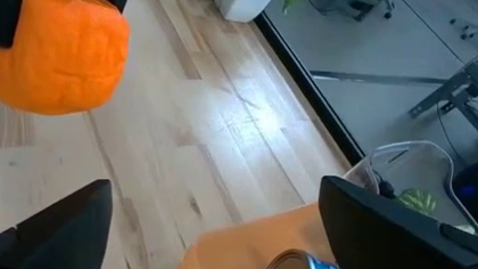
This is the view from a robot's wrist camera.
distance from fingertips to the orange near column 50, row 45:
9.6 cm
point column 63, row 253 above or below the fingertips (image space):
below
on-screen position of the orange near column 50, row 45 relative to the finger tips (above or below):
above
